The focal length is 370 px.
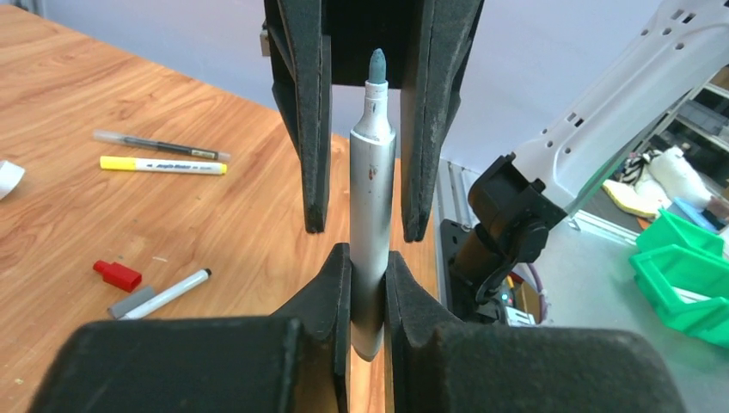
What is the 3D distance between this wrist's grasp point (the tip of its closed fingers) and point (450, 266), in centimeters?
31.8

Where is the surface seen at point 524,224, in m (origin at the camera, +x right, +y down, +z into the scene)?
(0.146, 0.013, 0.351)

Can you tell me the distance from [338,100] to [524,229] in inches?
16.90

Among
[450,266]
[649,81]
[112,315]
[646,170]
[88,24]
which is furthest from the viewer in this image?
[646,170]

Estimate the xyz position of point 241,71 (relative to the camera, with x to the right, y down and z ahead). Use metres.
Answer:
(-0.229, -0.243, 0.650)

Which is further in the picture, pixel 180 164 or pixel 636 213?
pixel 636 213

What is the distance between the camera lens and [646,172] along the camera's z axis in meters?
3.475

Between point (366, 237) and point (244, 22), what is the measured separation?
624 mm

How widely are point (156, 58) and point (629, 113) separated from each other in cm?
71.2

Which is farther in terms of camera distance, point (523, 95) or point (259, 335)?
point (523, 95)

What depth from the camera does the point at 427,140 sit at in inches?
3.73

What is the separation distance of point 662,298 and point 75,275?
0.699m

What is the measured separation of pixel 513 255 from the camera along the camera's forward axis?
372 millimetres

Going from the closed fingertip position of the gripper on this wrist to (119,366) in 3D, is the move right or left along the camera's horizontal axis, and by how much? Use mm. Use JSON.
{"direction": "left", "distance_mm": 21}

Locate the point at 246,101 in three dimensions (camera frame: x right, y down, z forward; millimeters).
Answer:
(-202, -176, 599)

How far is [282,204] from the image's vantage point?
1.427ft

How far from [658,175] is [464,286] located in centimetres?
395.4

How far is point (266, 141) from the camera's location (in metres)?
0.528

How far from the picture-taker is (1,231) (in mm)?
285

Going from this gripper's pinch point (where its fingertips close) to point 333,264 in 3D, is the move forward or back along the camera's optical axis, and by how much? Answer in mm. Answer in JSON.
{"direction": "back", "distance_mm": 32}

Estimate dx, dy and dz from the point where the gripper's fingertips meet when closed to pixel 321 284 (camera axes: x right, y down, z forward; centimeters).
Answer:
(-1.3, 0.2, -4.9)

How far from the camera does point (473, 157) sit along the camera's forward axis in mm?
708

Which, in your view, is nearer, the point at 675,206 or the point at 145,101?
the point at 145,101

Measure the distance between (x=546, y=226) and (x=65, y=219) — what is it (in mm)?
430

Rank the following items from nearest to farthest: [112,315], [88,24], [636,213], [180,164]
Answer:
[112,315] < [180,164] < [88,24] < [636,213]

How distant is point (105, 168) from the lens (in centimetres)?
37.2

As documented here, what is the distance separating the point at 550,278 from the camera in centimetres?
52.6
